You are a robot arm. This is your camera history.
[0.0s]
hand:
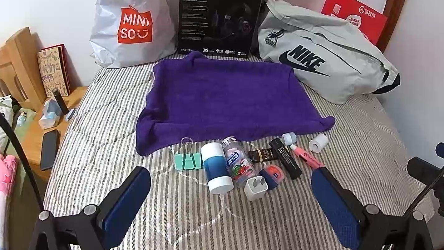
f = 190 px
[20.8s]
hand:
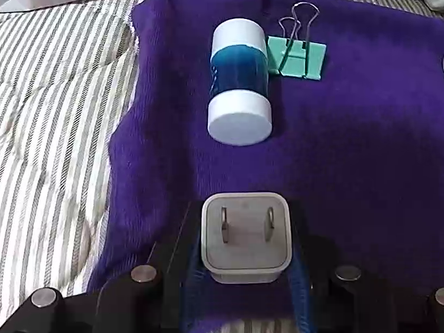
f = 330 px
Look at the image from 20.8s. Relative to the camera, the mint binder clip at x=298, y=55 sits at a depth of 22.4 cm.
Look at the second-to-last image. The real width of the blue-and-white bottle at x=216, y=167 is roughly 3.3 cm.
